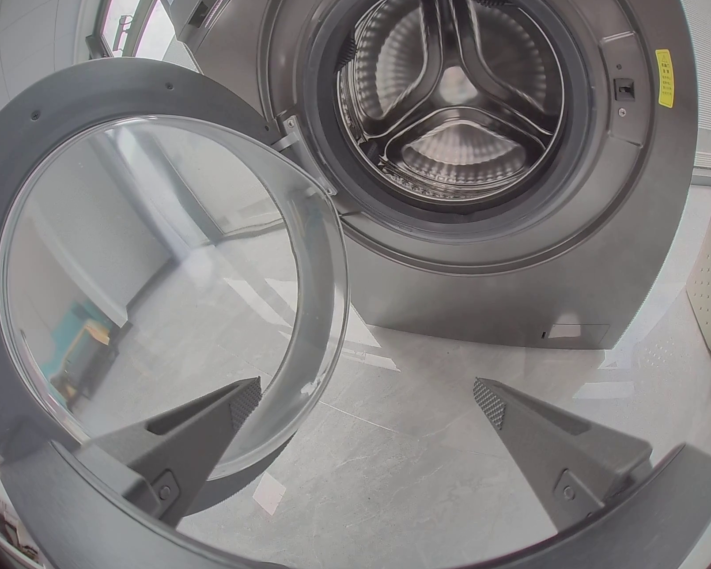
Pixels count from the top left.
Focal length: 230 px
Operator: what is distance of the spot at (429,263) to the camera
Robot: ~0.363 metres
Operator: If I'm looking through this camera, how far away is the drum @ (457,93)?
Robot: ~0.348 metres
Operator: I'm trying to figure out if the spot at (449,214) or the spot at (379,155) is closer to the camera. Which?
Robot: The spot at (449,214)
Operator: Assess if the spot at (344,401) is at a larger distance from the camera than the spot at (408,466). Yes or no?
Robot: Yes
